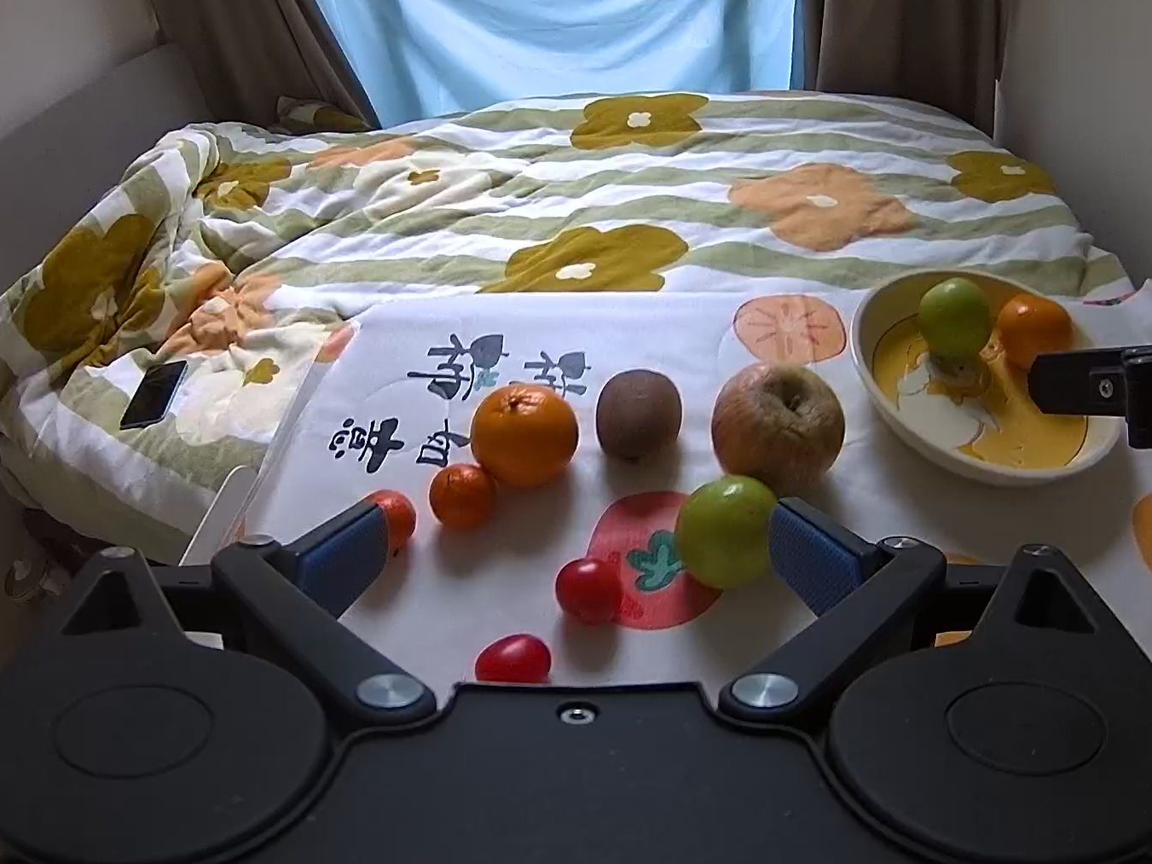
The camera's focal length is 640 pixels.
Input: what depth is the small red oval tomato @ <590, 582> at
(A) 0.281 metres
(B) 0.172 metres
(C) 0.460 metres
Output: A
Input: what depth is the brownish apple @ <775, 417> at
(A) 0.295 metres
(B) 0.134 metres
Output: A
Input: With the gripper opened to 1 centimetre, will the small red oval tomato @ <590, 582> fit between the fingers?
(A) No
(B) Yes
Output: A
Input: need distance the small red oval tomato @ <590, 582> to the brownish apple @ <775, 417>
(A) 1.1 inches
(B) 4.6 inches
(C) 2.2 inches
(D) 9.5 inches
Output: B
